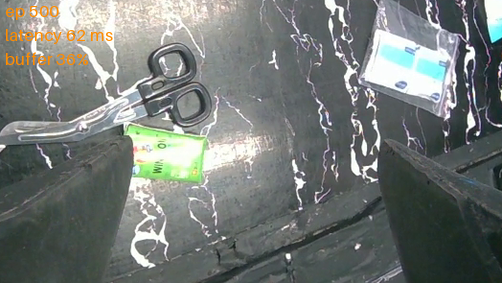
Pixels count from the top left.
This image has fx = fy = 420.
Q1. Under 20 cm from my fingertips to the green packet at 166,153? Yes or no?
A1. yes

